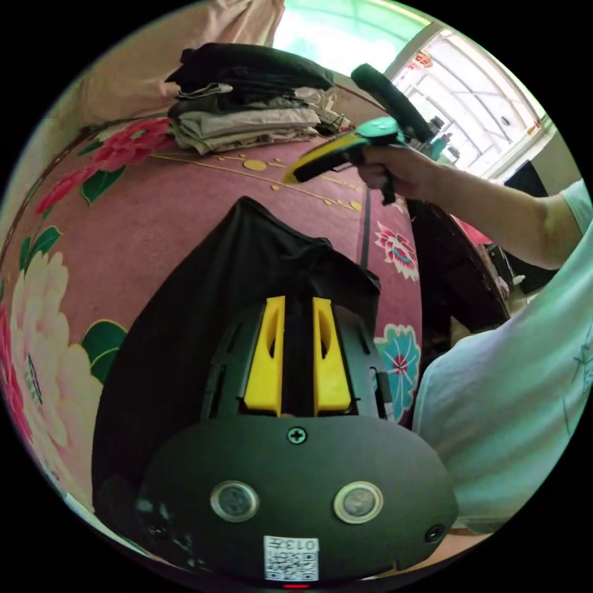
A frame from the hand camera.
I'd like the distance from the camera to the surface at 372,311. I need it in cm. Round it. 27 cm.
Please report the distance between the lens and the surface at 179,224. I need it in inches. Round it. 9 in.
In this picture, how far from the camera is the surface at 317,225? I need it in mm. 302 mm.
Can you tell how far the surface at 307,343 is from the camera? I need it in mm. 211 mm.
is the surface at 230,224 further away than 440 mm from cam No.
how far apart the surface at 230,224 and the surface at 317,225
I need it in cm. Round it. 16 cm.
